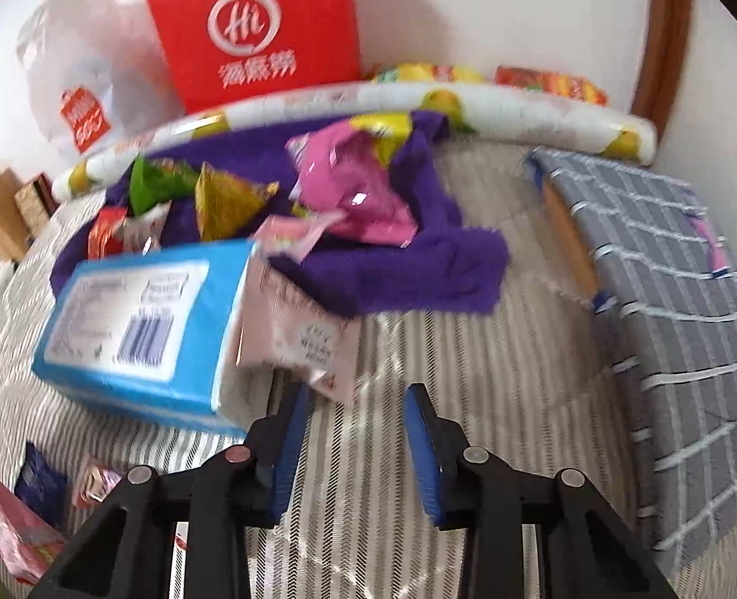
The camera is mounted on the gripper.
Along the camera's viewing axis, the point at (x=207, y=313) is 12.9 cm out.
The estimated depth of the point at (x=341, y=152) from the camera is 19.3 cm.
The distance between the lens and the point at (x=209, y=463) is 6.7 cm.
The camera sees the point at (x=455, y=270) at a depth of 17.7 cm.
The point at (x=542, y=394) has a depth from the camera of 15.8 cm.
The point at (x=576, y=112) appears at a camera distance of 27.3 cm.
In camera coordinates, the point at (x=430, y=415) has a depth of 9.2 cm.
